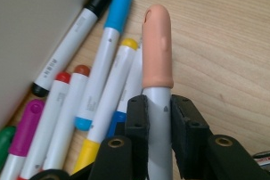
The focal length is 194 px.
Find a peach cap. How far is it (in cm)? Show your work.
Location: (157, 48)
Edges: (157, 4), (157, 87)
Apparent size = 87 - 4 = 83 px
Physical size ~ 4.2 cm
Depth = focal length * physical size / apparent size = 194 * 4.2 / 83 = 9.8 cm
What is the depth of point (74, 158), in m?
0.159
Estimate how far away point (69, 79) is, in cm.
16.4
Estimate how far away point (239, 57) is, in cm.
15.8
